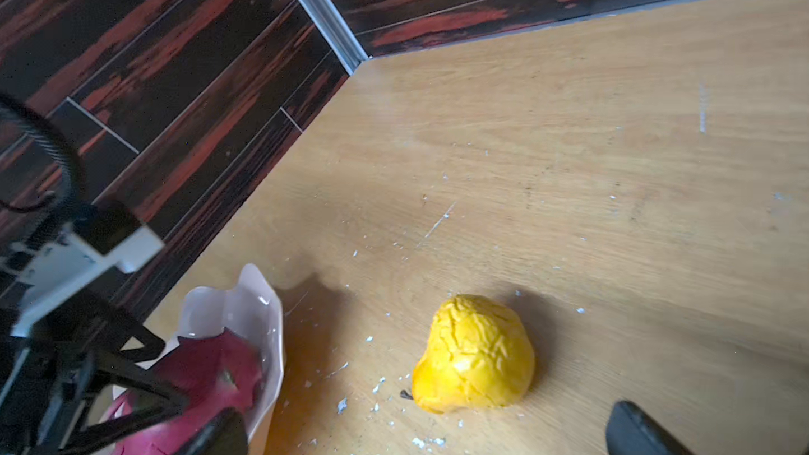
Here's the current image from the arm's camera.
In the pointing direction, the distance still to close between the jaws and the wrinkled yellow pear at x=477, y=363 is 9 cm.
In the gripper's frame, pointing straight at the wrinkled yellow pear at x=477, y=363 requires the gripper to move down.
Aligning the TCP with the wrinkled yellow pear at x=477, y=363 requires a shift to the right.
